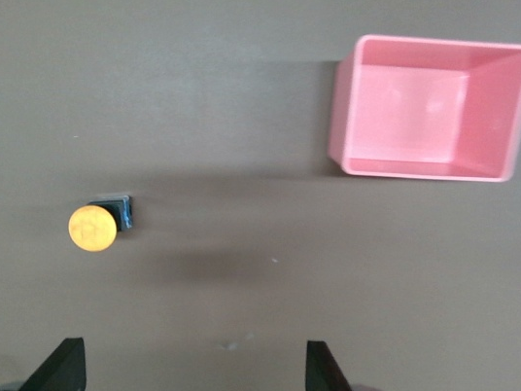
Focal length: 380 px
1. right or left: where does the yellow button have to go to get to the pink box at (x=428, y=109)?
right
2. Can you tell me whether moving the gripper 6 centimetres forward would leave its fingertips short of the yellow button? Return a boolean.
true
3. Which direction on screen, down or up, brings the pink box at (x=428, y=109) to the yellow button?
down
4. After the gripper moves 14 centimetres in its pointing direction, are the fingertips beyond the point level with the pink box at (x=428, y=109)? Return a boolean.
false
